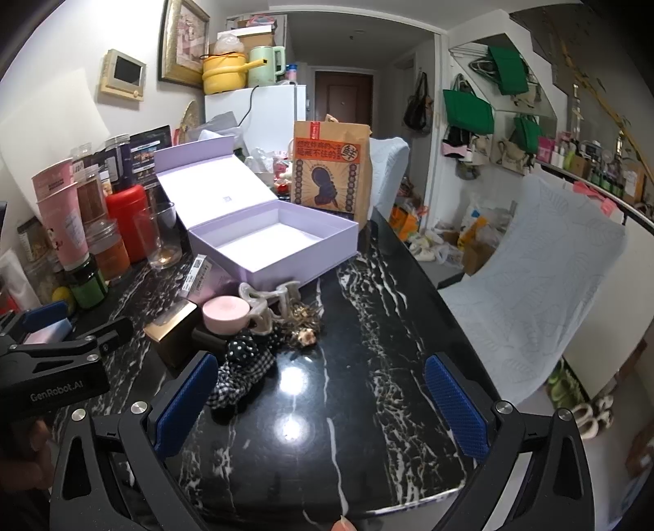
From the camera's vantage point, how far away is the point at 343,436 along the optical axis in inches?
7.31

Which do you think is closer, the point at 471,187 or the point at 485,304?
the point at 485,304

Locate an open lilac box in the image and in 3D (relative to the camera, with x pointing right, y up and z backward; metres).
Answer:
(294, 261), at (-0.038, 0.024, -0.337)

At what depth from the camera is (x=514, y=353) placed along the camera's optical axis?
0.537m

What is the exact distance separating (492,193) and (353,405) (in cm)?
246.1

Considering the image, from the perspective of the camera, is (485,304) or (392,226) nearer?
(485,304)

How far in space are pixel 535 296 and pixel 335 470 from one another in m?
0.726

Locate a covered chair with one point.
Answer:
(543, 286)

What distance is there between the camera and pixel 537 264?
21.62 inches

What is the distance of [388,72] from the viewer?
2.566 m

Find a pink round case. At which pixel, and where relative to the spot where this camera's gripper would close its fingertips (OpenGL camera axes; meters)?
[224, 314], offset (-0.096, 0.002, -0.102)

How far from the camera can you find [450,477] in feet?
0.463

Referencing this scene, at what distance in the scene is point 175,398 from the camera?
72 mm

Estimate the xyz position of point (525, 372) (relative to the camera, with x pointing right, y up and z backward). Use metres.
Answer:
(0.552, -0.256, -0.483)

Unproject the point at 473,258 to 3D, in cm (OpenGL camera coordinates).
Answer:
(113.4, 15.4, -164.5)

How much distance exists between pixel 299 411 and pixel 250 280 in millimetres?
167

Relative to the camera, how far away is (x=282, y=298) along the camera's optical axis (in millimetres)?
270

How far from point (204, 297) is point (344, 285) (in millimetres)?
203

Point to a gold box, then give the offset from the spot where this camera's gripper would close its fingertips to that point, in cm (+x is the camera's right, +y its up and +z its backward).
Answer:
[169, 326], offset (-16.3, -1.5, -9.9)

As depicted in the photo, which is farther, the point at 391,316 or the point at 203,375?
the point at 391,316

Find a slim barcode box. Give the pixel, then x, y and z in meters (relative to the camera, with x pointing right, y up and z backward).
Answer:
[195, 272], at (-0.128, 0.007, -0.232)

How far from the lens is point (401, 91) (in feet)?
7.453
